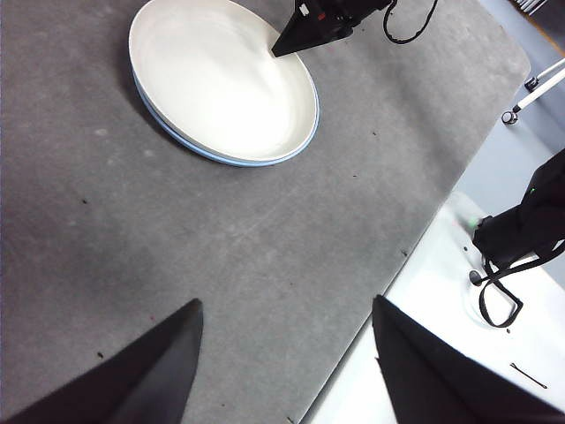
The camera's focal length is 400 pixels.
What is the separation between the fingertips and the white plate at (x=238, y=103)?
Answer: The gap is 35.3 centimetres.
